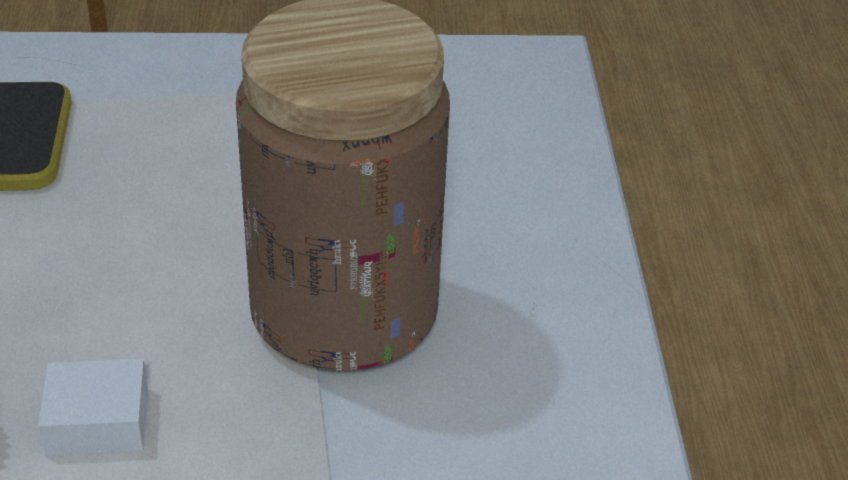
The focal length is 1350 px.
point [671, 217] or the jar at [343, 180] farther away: point [671, 217]
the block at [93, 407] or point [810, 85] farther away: point [810, 85]
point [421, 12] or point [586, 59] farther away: point [421, 12]
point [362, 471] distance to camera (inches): 17.7
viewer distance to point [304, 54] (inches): 16.6
